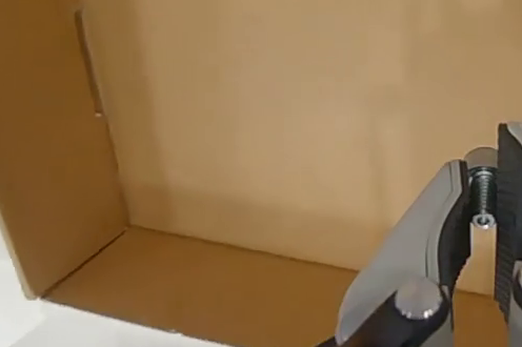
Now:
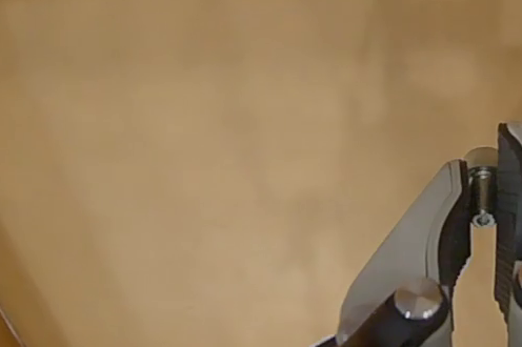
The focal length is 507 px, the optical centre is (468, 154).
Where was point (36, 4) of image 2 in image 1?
out of view
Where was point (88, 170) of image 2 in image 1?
[236, 10]
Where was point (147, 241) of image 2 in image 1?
[265, 77]
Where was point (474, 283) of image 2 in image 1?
hidden
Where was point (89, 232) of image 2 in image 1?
[217, 63]
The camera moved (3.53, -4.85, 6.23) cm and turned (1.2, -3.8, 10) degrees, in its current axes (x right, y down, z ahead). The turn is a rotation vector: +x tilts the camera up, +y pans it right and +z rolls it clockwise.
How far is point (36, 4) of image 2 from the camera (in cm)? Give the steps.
In image 1: out of view, so can't triangulate
Estimated depth ≈ 14.7 cm
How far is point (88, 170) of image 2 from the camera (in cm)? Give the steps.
In image 1: (236, 10)
Lens distortion: too large to triangulate
Estimated depth ≈ 17.2 cm
